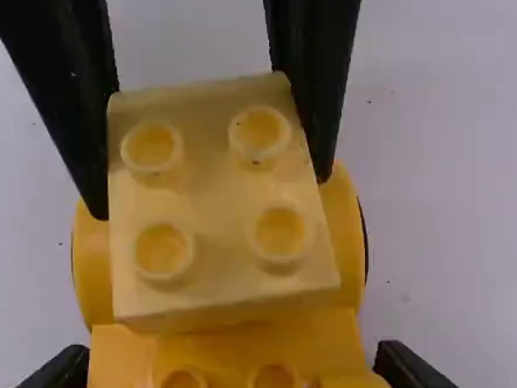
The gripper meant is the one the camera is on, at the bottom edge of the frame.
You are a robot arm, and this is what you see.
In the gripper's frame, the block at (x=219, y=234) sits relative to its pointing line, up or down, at 3.5 cm up.
